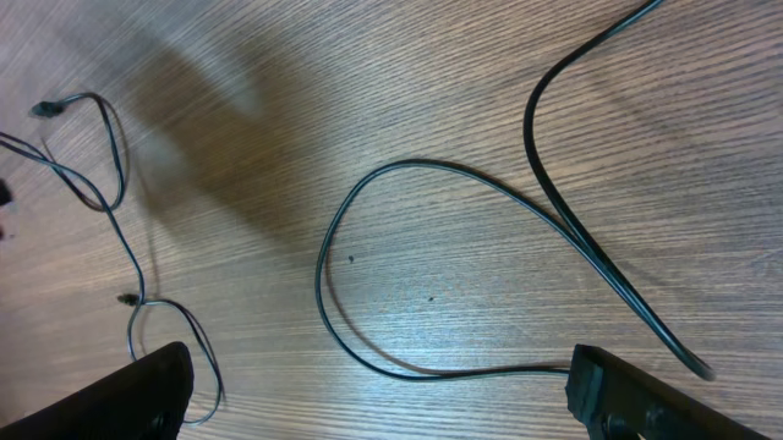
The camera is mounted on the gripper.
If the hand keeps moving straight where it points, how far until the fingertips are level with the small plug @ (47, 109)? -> about 26.5 cm
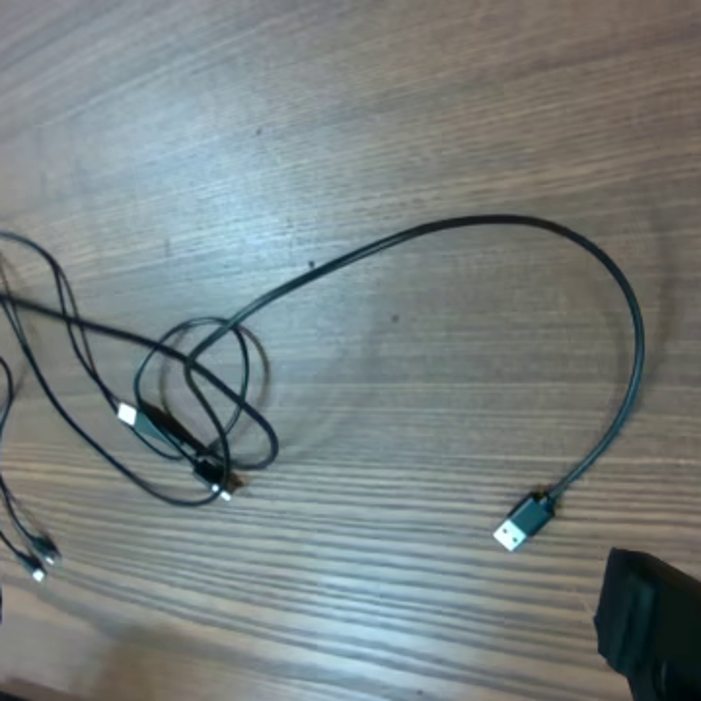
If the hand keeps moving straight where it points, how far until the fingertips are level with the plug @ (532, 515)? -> about 16.6 cm
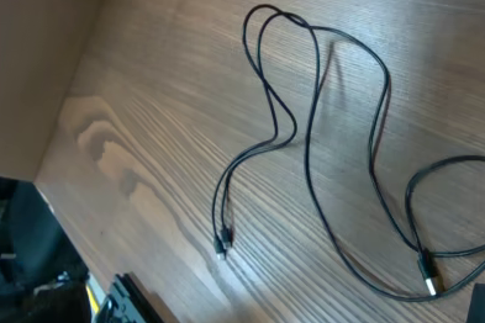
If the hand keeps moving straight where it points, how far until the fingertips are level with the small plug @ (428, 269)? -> about 17.8 cm
